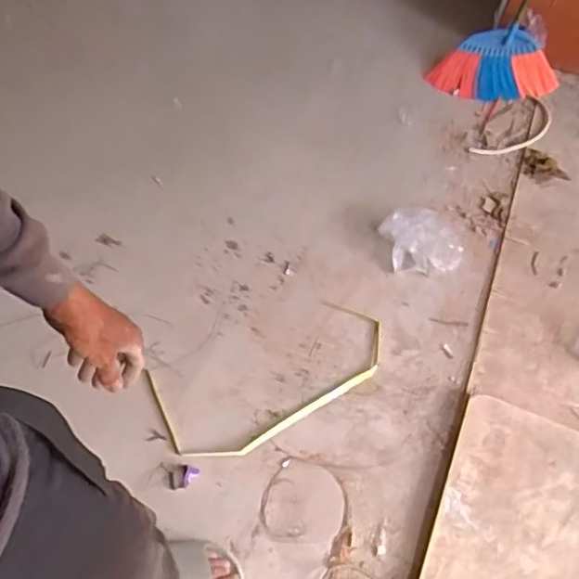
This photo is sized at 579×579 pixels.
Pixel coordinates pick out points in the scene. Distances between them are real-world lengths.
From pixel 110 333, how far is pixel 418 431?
81.7cm

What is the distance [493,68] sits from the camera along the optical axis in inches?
68.30

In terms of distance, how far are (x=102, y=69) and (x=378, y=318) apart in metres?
1.15

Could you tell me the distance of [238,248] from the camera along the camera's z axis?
144.4 centimetres

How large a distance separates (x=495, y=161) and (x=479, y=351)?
551 mm

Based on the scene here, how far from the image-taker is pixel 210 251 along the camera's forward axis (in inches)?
56.74

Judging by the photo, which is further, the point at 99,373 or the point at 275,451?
the point at 275,451

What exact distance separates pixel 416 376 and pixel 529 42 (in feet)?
3.35

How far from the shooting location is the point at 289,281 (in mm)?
1409

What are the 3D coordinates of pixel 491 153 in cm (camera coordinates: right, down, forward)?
(53.9, -36.3, 159.8)

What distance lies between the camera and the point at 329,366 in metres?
1.30

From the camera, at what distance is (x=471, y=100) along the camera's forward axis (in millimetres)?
1736

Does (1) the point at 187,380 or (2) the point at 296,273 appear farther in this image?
(2) the point at 296,273

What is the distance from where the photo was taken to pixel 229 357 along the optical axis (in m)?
1.31

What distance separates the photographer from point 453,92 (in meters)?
1.75

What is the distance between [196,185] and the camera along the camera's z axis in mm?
1541

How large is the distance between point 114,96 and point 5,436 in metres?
1.56

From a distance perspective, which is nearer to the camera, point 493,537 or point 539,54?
point 493,537

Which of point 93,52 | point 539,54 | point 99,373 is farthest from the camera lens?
point 93,52

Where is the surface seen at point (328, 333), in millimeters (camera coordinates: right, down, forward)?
(86, 99, 1342)

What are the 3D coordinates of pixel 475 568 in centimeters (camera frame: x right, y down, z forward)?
(33.4, 50.0, 107.3)

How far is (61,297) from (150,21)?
1.62 m

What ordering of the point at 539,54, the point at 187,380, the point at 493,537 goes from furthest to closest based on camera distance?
the point at 539,54 > the point at 187,380 > the point at 493,537
